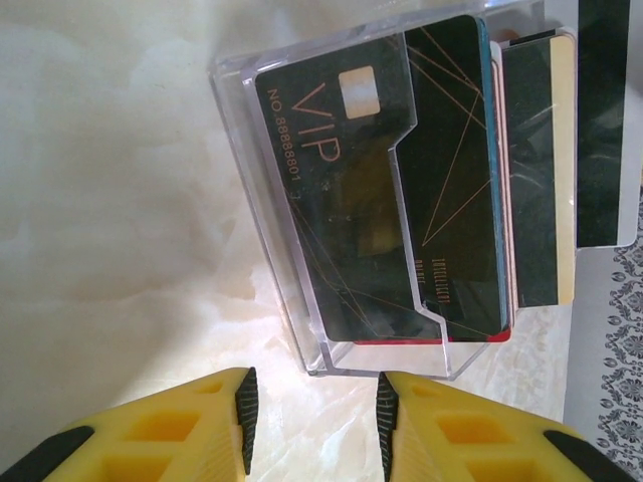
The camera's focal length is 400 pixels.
- depth from camera for the spot at 602,88
- Depth: 12.3cm.
- Where along the depth axis is the spot at 73,265, counting from the camera?
- Maybe 8.3cm.
- Could you tell me how far apart the spot at 53,217 and the spot at 471,422 really are?
- 9.0cm or so.
- Could you figure out which of the spot at 471,422 and the spot at 489,173 is farther away?
- The more distant is the spot at 489,173.
- Of the spot at 53,217 and the spot at 326,192, which one is farther from the camera?
- Farther: the spot at 326,192
